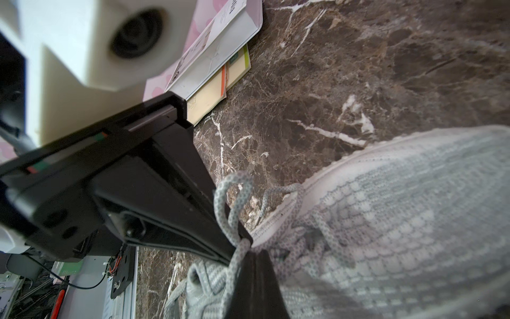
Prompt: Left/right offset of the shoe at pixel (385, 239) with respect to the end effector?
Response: right: 7.2 cm

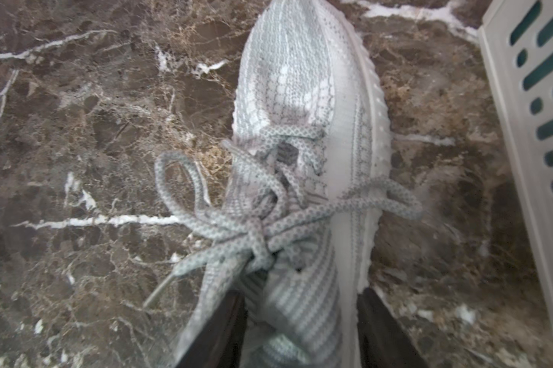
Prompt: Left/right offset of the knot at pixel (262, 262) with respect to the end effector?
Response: left: 1.3 cm

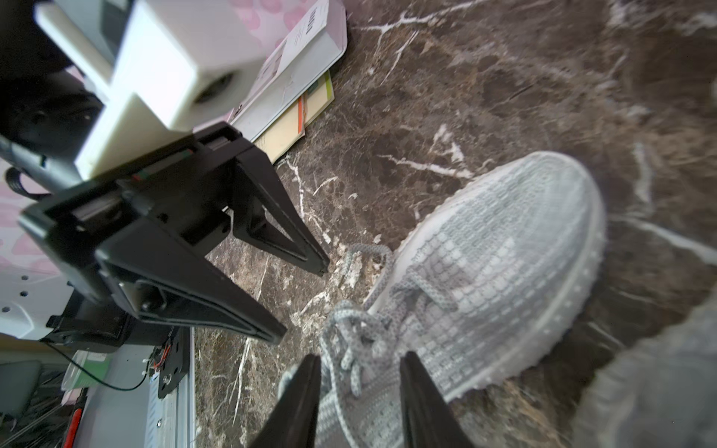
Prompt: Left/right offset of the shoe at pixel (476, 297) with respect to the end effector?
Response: right: 5.7 cm

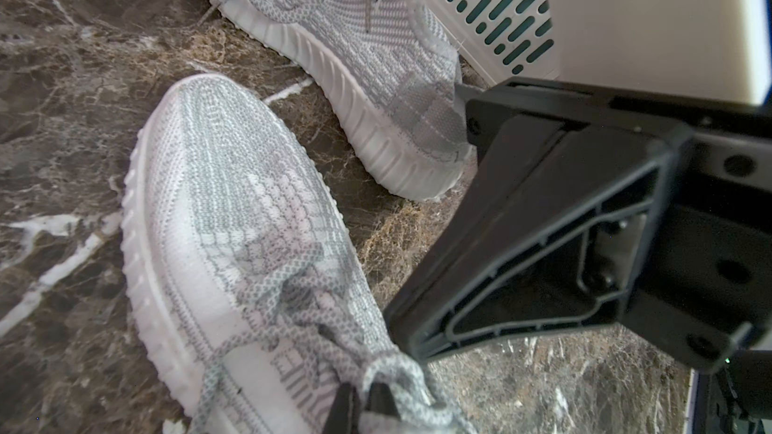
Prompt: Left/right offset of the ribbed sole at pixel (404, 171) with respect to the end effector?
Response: right: 2.4 cm

